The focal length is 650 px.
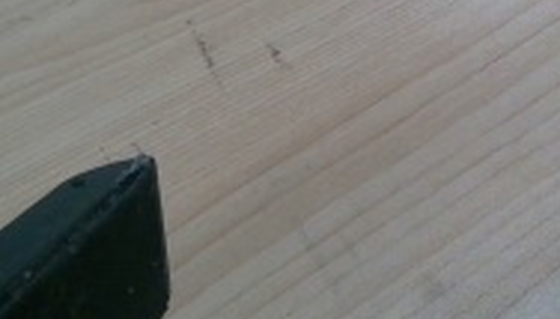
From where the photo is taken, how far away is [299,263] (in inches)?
6.92

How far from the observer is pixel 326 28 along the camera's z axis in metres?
0.223

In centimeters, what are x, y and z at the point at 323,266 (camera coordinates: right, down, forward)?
(1.2, 2.8, 17.3)

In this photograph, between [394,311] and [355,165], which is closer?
[394,311]

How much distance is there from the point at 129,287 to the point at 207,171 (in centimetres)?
11.5

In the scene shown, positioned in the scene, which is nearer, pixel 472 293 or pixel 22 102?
pixel 472 293

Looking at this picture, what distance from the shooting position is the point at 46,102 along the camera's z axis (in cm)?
24.7

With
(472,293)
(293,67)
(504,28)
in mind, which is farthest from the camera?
(293,67)

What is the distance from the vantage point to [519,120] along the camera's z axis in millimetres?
177

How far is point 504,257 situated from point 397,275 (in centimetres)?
2.8

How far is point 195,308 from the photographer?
179mm

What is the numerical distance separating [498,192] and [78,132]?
0.142m

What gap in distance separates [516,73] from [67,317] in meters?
0.151

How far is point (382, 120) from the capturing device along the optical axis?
193 millimetres

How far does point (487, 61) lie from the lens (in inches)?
7.58

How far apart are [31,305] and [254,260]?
11.3cm

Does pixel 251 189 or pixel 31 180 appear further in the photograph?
pixel 31 180

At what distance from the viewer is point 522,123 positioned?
176 millimetres

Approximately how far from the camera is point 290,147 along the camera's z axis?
0.653ft

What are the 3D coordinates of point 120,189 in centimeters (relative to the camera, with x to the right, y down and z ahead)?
(-2.0, 0.4, 8.9)

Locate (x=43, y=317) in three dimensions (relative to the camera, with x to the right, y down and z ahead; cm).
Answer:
(-2.4, 1.6, 7.2)

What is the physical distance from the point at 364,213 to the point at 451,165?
0.028 meters

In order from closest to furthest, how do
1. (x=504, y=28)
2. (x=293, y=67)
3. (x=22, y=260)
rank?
(x=22, y=260), (x=504, y=28), (x=293, y=67)
